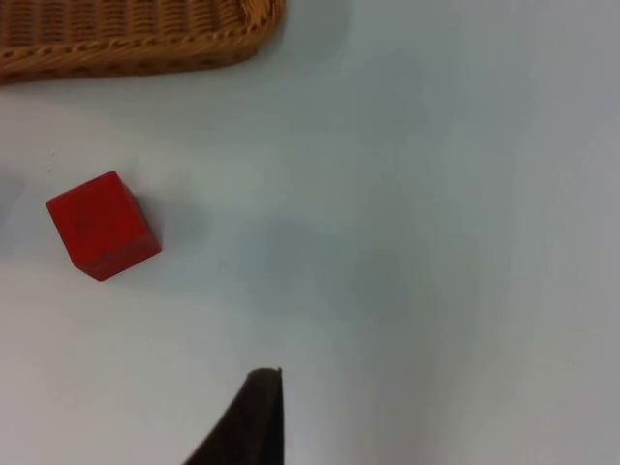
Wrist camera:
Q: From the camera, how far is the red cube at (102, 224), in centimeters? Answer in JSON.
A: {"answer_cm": 38.3}
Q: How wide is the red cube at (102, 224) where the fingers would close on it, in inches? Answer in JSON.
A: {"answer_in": 2.1}
